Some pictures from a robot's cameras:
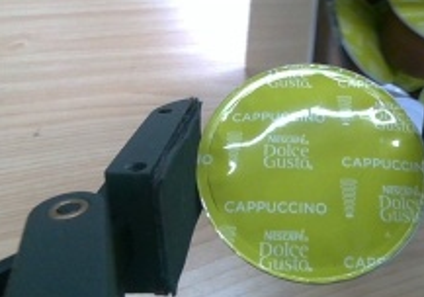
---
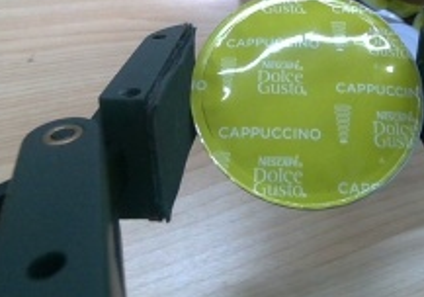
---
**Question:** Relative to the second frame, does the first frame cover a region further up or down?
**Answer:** up

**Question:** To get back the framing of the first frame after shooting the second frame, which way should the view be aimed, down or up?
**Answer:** up

